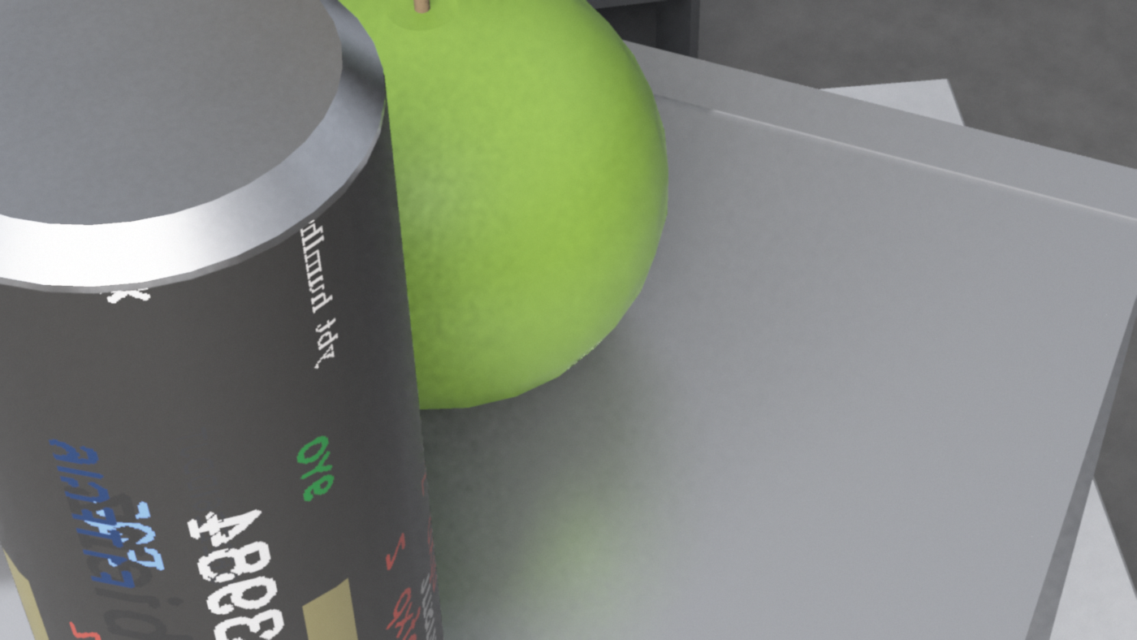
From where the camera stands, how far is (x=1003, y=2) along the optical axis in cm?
263.2

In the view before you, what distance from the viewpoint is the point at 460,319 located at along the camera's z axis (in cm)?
31.1

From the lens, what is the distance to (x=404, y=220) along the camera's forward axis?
0.996ft

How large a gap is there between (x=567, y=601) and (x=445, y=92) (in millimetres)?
83

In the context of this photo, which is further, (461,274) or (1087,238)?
(1087,238)

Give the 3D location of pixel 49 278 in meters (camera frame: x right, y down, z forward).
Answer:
(-0.049, -0.004, 0.192)

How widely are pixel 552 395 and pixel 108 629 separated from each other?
0.133 metres

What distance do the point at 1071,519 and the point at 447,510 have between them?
0.120m

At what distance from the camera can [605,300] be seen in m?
0.324

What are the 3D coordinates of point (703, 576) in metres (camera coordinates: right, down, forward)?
(0.022, 0.041, 0.328)

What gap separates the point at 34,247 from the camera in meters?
0.192

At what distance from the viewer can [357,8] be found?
1.041ft

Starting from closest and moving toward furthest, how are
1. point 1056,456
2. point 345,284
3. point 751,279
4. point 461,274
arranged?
point 345,284
point 461,274
point 1056,456
point 751,279

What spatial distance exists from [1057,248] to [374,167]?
203 millimetres

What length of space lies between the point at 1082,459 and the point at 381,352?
0.163 m

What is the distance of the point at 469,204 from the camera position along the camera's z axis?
0.304m

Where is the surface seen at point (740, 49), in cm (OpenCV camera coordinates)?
(21.7, -34.1, 257.4)

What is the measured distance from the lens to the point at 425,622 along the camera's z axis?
10.40 inches

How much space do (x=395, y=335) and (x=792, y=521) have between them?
126 millimetres

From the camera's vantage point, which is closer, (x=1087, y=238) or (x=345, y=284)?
(x=345, y=284)

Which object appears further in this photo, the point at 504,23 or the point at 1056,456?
the point at 1056,456

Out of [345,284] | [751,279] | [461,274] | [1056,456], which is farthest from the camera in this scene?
[751,279]

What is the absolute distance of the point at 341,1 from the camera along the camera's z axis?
1.049 feet
